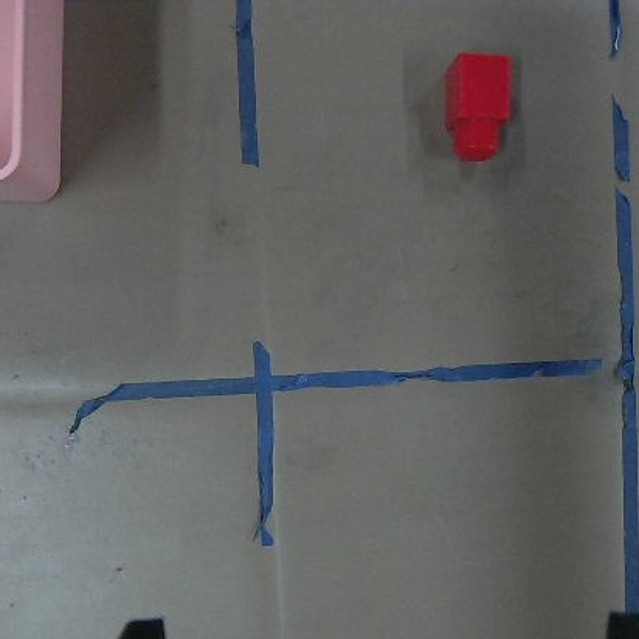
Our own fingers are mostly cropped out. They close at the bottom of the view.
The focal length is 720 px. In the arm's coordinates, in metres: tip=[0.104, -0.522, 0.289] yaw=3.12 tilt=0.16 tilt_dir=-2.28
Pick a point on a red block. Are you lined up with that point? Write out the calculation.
Red block: pixel (478, 78)
Going straight down, the gripper lands at: (302, 471)
Error right in the picture ≈ 0.106 m
Error up in the picture ≈ 0.231 m
Picture right, in the arm's axes = (cos(yaw), sin(yaw)) = (cos(3.12), sin(3.12)) = (-1.000, 0.022)
Picture up, in the arm's axes = (-sin(yaw), cos(yaw)) = (-0.022, -1.000)
Move = error right × picture right + error up × picture up = 0.106 × (-1.000, 0.022) + 0.231 × (-0.022, -1.000) = (-0.111, -0.229) m
New position = tip + move = (0.104, -0.522) + (-0.111, -0.229) = (-0.007, -0.751) m
Length of the move = √((-0.111)² + (-0.229)²) = 0.254 m
Lined up (within 0.02 m)? 0.254 ≥ 0.02, so no
